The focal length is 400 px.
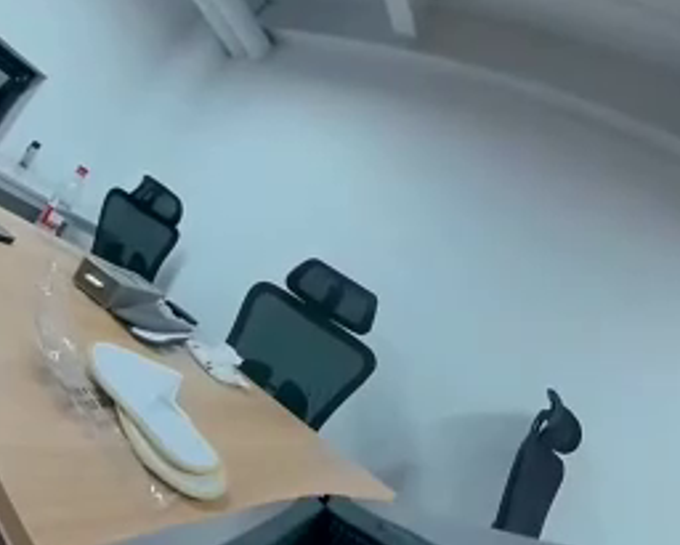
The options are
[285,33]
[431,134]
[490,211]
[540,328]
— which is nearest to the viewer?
[540,328]

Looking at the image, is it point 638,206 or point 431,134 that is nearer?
point 638,206

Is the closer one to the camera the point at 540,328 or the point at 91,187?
the point at 540,328

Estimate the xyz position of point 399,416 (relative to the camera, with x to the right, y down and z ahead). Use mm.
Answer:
(262, 615, 1658)

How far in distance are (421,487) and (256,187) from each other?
1.842 meters

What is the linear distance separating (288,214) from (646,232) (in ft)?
5.852

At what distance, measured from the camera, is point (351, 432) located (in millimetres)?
1690

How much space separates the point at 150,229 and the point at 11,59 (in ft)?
5.732

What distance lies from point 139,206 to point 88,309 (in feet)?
4.691

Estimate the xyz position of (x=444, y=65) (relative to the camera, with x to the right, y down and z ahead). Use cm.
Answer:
(60.2, -118.5, 216.3)

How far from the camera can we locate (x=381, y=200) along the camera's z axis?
2057 mm

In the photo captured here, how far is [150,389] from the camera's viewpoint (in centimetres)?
46.3

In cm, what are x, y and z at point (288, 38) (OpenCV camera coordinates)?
(-36.3, -173.6, 276.6)

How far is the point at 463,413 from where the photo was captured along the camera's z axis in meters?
1.585

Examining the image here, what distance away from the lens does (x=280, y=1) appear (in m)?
2.901

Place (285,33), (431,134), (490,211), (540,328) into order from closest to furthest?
(540,328) → (490,211) → (431,134) → (285,33)

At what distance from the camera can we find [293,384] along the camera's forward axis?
1.346m

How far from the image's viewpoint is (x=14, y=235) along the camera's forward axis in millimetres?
789

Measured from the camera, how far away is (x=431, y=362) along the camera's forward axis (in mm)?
1701

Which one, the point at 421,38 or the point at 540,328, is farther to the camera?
the point at 421,38

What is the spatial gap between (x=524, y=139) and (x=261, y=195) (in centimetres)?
146.5

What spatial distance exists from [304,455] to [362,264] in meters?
1.316

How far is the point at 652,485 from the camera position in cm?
124.5
